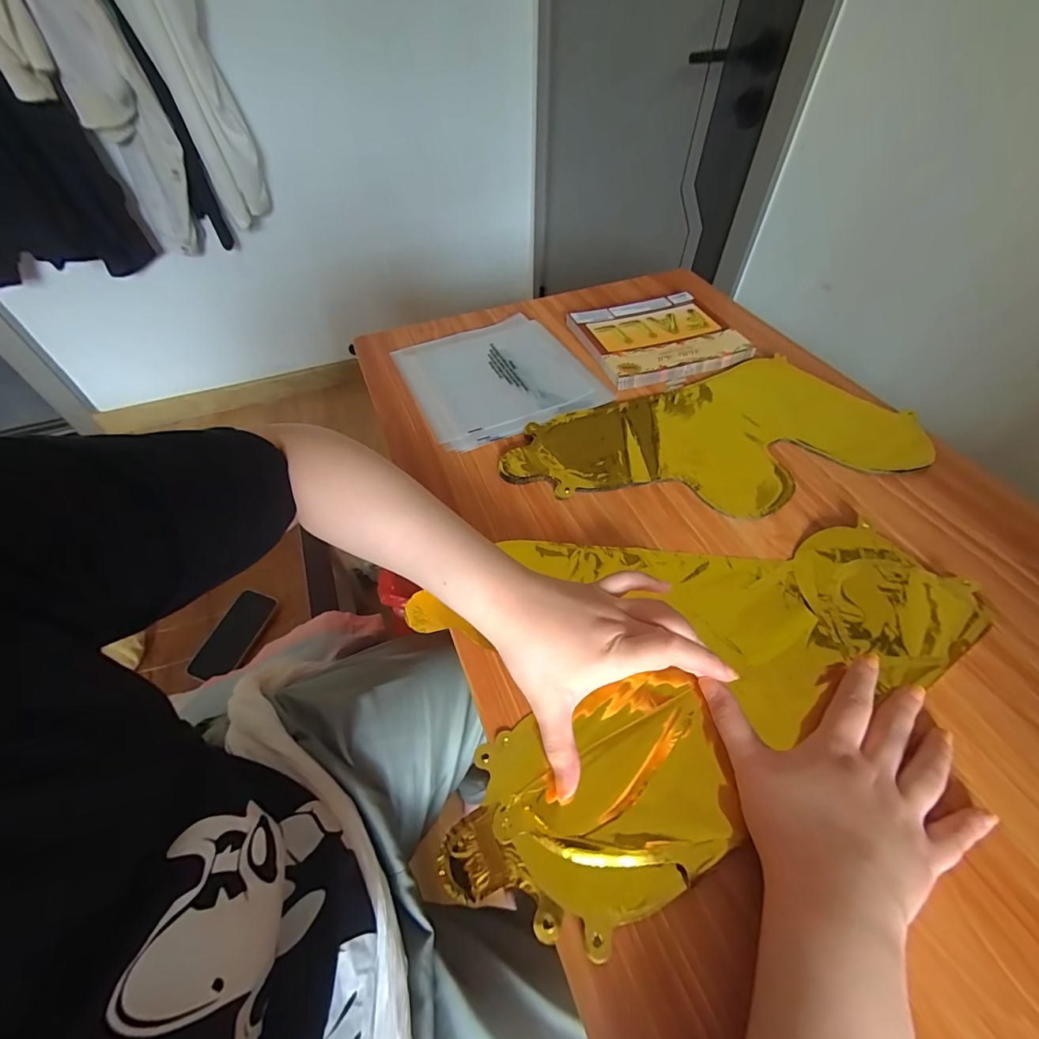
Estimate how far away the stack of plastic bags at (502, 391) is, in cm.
56.6
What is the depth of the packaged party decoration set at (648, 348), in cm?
59.3
